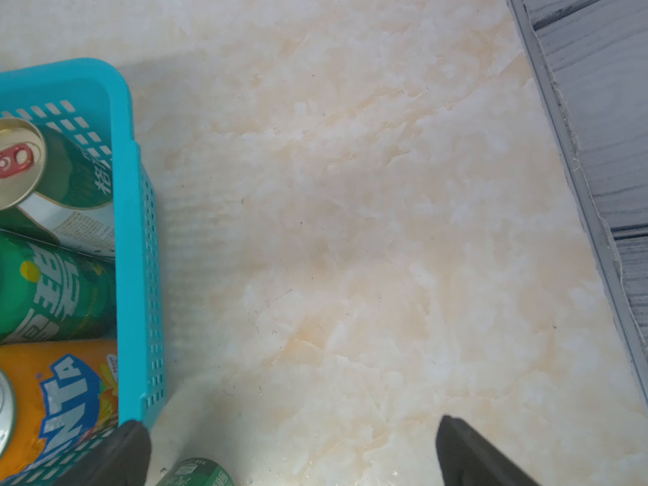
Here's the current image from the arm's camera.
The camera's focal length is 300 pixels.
> If the gripper moves 8 cm in the direction it points, is it still short of the gold-topped green can located at 54,183, or not? Return a boolean.
True
> Tell me whether the silver-topped green can located at 6,286 is left or right of the end effector.
Left
> How far above or below the gripper's pointing line does the gold-topped green can located at 54,183 sit in the in-hand camera?
Up 4.2 cm
> Measure the sideways offset of the gold-topped green can located at 54,183 from the jaws.
Left 13.9 cm
> What's the camera's distance to the silver-topped green can located at 6,286?
16.3 cm
